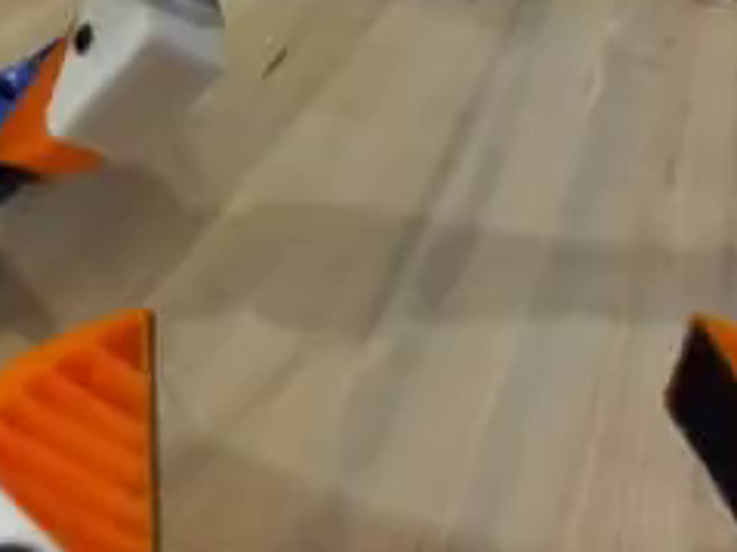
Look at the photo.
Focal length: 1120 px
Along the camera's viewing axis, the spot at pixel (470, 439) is 44 cm out.
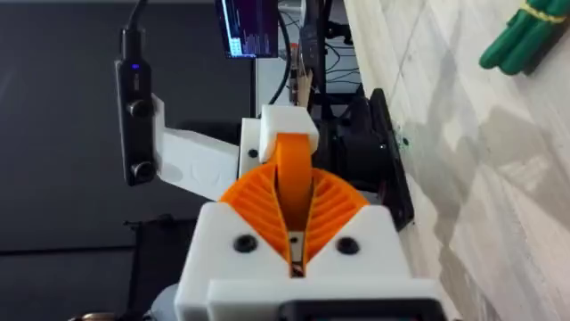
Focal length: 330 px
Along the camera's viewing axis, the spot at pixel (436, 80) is 33 cm out.
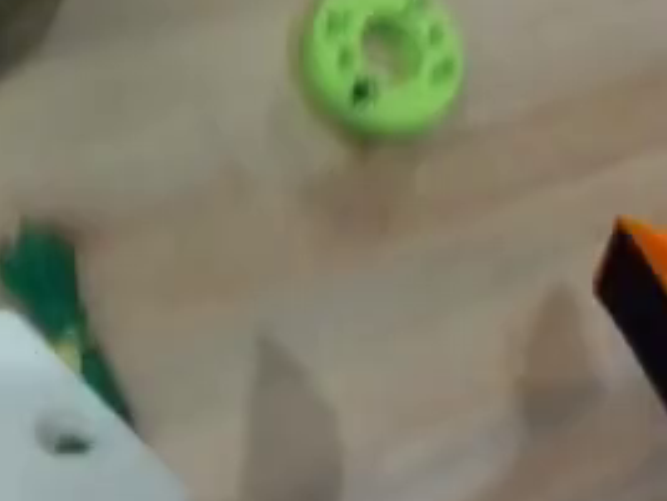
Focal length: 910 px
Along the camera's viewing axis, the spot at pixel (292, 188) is 47 cm out.
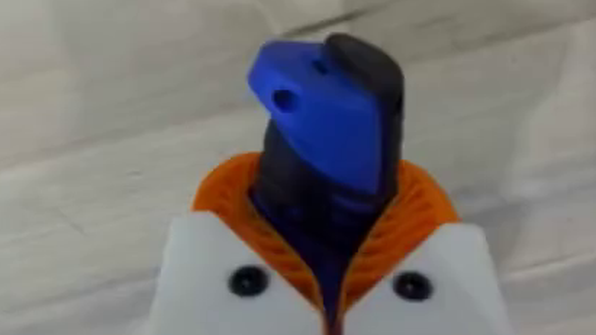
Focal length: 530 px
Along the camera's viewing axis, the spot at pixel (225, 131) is 30 cm out.
